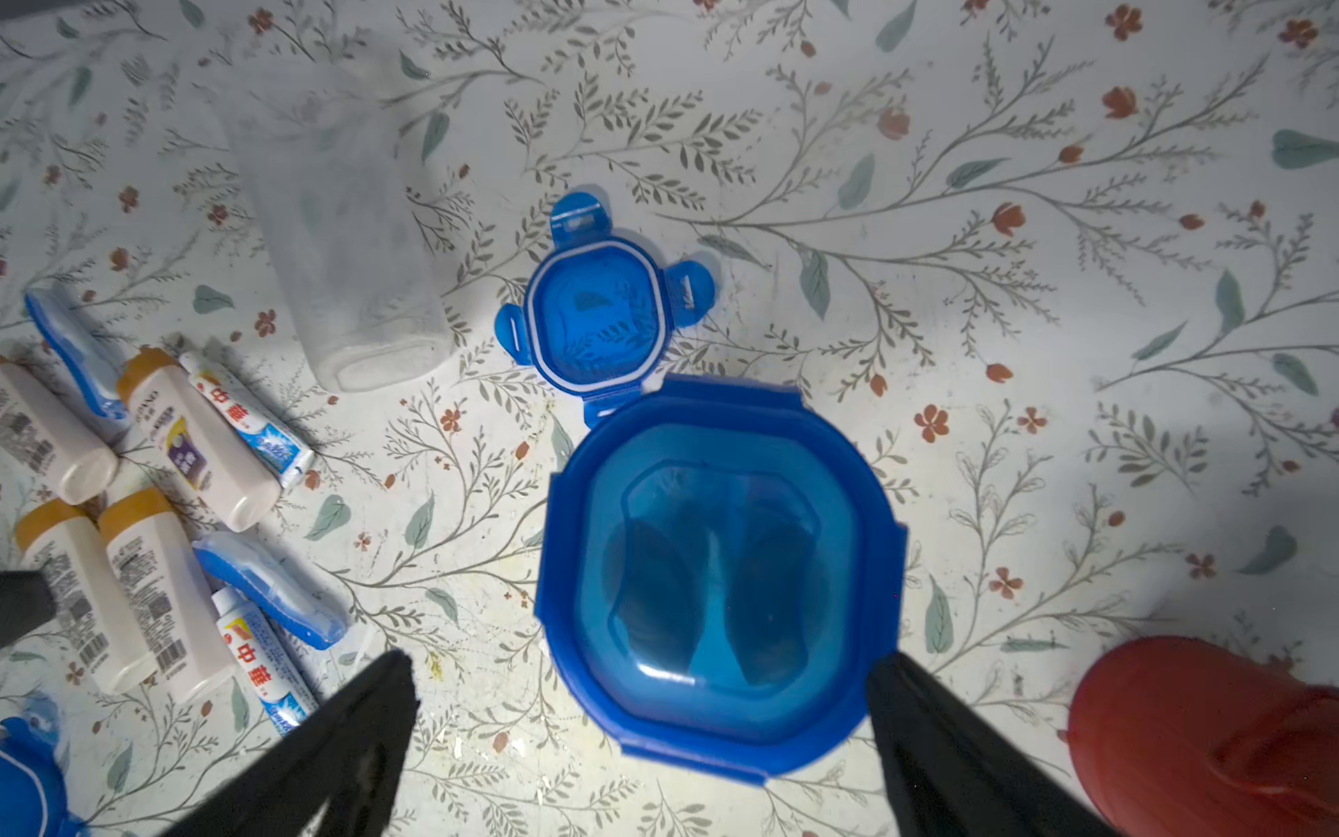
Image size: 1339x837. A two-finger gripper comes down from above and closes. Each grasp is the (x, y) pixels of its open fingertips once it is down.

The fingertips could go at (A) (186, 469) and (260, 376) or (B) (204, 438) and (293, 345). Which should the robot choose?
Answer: A

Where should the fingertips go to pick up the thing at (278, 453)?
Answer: [[172, 469], [213, 329]]

